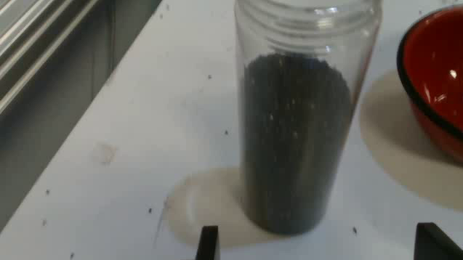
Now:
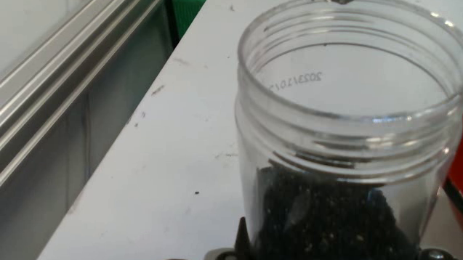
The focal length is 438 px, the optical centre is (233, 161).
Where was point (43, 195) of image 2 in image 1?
[73, 79]
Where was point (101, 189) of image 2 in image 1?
[131, 68]
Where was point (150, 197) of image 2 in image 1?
[171, 78]
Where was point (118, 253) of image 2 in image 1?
[145, 117]
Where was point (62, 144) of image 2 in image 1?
[89, 34]
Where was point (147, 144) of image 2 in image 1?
[170, 34]
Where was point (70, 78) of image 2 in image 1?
out of view
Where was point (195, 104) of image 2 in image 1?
[213, 3]
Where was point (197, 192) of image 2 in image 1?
[210, 77]
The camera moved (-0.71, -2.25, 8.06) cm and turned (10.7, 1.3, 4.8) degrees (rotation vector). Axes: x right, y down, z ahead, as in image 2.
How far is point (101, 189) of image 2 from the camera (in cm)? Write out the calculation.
In image 1: (131, 68)
Lens distortion: small
Without the rotation = (131, 68) rotated by (-10.7, -1.3, -4.8) degrees = (119, 160)
Parallax in y = 160 - 189 = -29 px
Pixels from centre = 160 - 161 = -1 px
Depth = (focal length * move down - pixels from centre * move ahead) / parallax = (438 * (-2.25) - (-1) * 8.06) / (-29) = (-985.5 - (-8.06)) / (-29) = -977.44 / (-29) = 33.7 cm
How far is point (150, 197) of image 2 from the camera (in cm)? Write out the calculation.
In image 1: (171, 78)
Lens distortion: small
Without the rotation = (171, 78) rotated by (-10.7, -1.3, -4.8) degrees = (159, 166)
Parallax in y = 166 - 197 = -31 px
Pixels from centre = 166 - 161 = 5 px
Depth = (focal length * move down - pixels from centre * move ahead) / parallax = (438 * (-2.25) - 5 * 8.06) / (-31) = (-985.5 - 40.3) / (-31) = -1025.8 / (-31) = 33.1 cm
